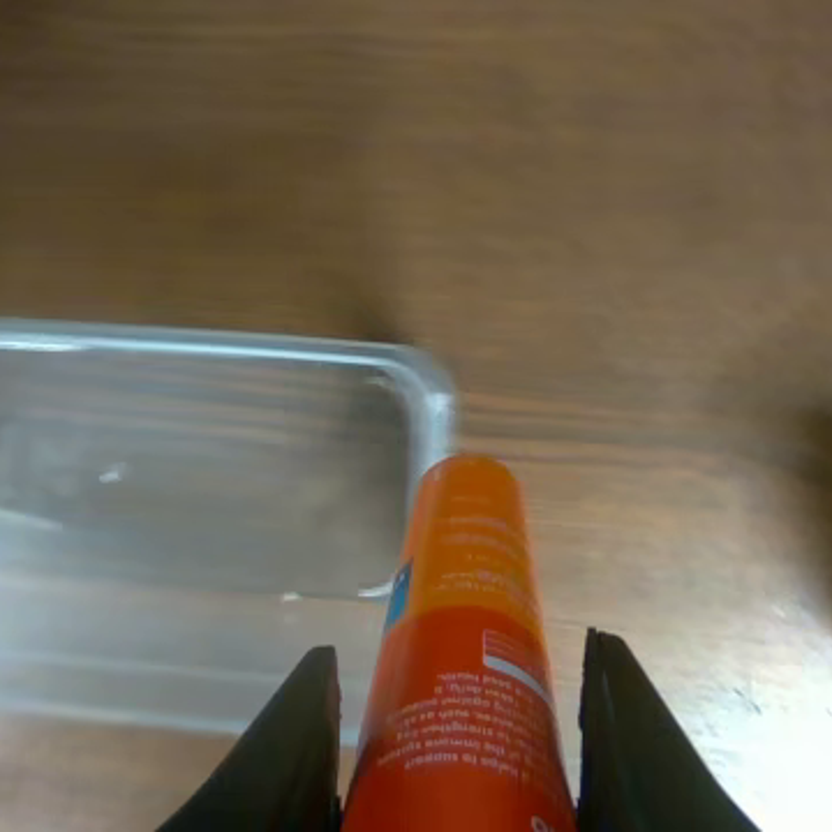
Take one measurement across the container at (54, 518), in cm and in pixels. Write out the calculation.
True size: about 19.2 cm
Edge pixels: (47, 711), (76, 324)
Size in pixels = sqrt((76 - 47)^2 + (711 - 324)^2) = 388 px
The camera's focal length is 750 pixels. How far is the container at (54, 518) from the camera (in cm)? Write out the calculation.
Depth = focal length * true size / size in pixels = 750 * 19.2 / 388 = 37.1 cm
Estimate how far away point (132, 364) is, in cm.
34.7
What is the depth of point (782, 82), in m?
0.31
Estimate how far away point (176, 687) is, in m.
0.36
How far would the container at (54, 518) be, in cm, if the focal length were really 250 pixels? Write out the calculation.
Depth = focal length * true size / size in pixels = 250 * 19.2 / 388 = 12.4 cm
